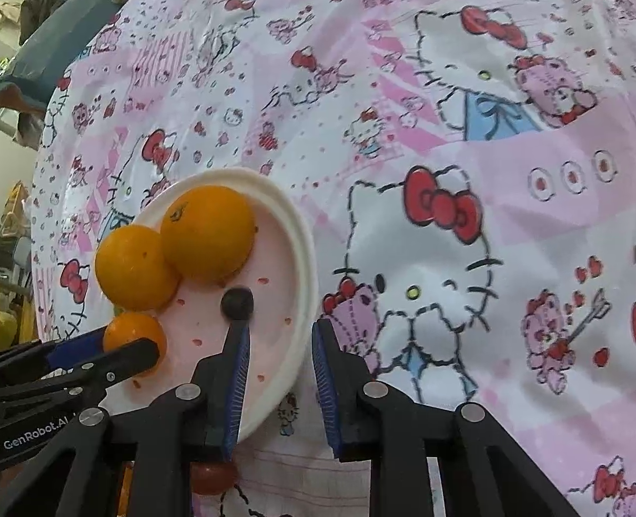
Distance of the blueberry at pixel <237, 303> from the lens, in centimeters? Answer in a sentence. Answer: Seen from the camera, the blueberry at pixel <237, 303> lies at a depth of 19.5 centimeters.
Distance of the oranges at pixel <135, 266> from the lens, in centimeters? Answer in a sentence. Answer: Seen from the camera, the oranges at pixel <135, 266> lies at a depth of 19.3 centimeters.
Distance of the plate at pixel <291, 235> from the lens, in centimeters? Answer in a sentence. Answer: Seen from the camera, the plate at pixel <291, 235> lies at a depth of 18.3 centimeters.
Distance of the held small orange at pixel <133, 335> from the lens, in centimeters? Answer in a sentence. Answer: Seen from the camera, the held small orange at pixel <133, 335> lies at a depth of 17.1 centimeters.
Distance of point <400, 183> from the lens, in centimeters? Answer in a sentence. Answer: Seen from the camera, point <400, 183> lies at a depth of 16.8 centimeters.
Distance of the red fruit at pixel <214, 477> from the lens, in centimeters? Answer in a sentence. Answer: Seen from the camera, the red fruit at pixel <214, 477> lies at a depth of 14.8 centimeters.
